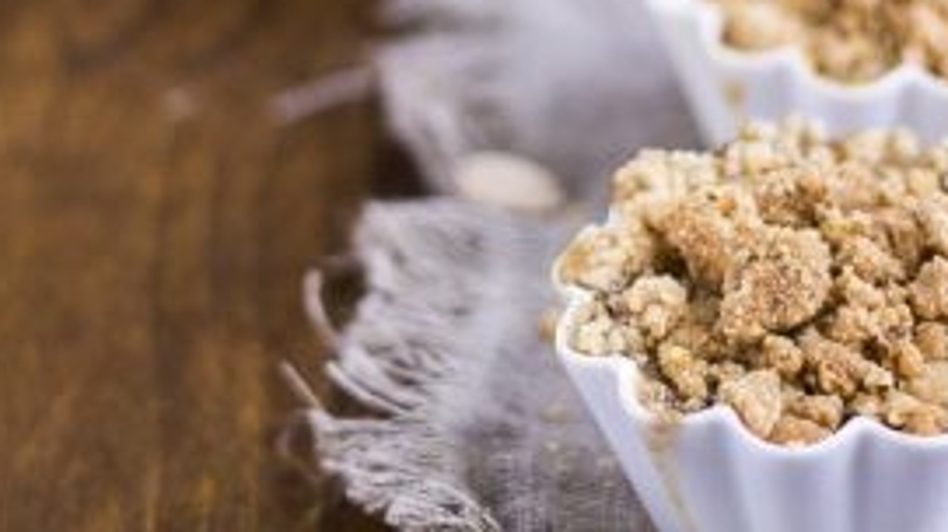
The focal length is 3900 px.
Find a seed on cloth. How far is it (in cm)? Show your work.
Position in the image: (508, 183)
Endpoints: (456, 169), (564, 197)
Size in pixels = sqrt((564 - 456)^2 + (197 - 169)^2) = 112 px
Physical size: about 2.0 cm
Distance from the camera = focal length * physical size / size in pixels = 3900 * 2.0 / 112 = 69.6 cm
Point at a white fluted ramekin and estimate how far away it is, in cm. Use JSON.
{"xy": [851, 477], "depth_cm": 57.1}
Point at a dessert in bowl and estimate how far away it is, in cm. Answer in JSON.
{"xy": [837, 362], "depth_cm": 57.5}
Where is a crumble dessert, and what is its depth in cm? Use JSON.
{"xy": [827, 278], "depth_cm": 58.6}
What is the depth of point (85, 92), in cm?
73.6
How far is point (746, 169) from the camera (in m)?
0.611
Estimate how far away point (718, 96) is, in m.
0.679
